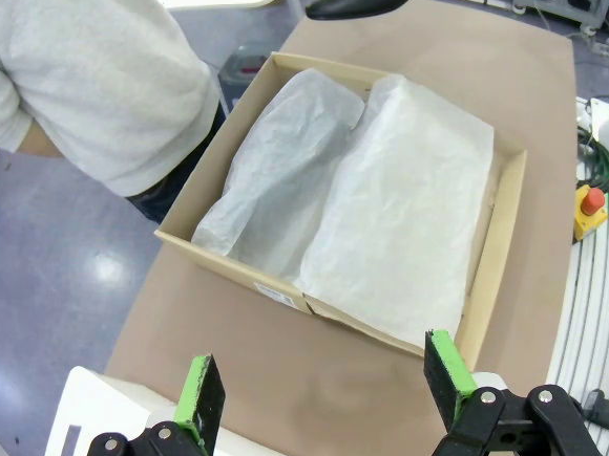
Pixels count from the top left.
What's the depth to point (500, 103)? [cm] I'd estimate 58.6 centimetres.
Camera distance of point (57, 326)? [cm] Estimated at 168.5 centimetres.
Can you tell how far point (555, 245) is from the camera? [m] Its depth is about 0.472 metres.
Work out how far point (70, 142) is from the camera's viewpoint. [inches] I'd say 24.2 inches.
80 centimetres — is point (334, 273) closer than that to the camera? yes
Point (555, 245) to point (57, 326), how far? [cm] I get 213.2 centimetres.
